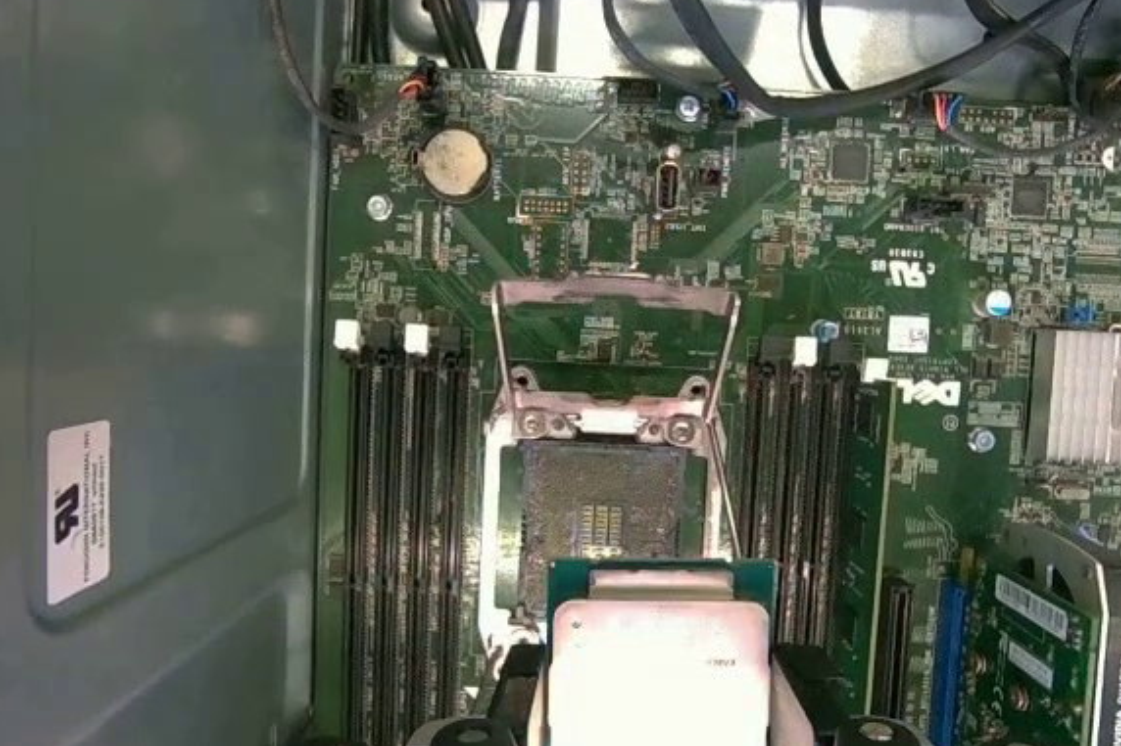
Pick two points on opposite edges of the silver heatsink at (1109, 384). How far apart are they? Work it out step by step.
True size: about 4.1 cm
Edge pixels: (1105, 463), (1113, 332)
Apparent size = sqrt((1113 - 1105)^2 + (463 - 332)^2) = 131 px
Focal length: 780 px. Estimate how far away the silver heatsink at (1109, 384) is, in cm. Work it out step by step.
Depth = focal length * true size / apparent size = 780 * 4.1 / 131 = 24.4 cm
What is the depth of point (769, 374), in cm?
23.5
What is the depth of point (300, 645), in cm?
24.7
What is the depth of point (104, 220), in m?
0.137
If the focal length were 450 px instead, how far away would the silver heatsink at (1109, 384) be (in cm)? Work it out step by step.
Depth = focal length * true size / apparent size = 450 * 4.1 / 131 = 14.1 cm
